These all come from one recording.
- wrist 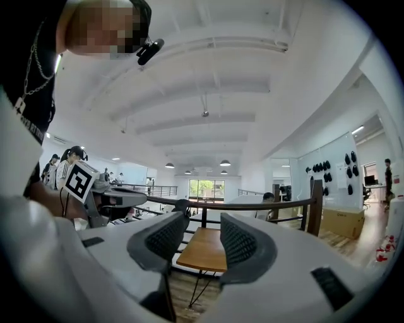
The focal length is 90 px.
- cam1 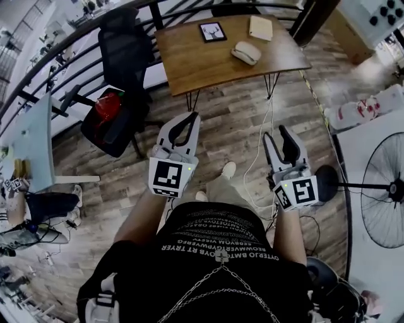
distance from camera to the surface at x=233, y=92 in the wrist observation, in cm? 208
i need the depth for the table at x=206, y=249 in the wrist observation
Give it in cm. 59
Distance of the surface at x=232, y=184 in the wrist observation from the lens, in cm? 622
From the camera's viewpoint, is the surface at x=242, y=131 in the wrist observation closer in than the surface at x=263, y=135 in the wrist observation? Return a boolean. False
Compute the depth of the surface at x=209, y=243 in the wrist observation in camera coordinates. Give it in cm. 67
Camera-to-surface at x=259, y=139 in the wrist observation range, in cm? 292
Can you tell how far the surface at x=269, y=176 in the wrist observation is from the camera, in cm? 311
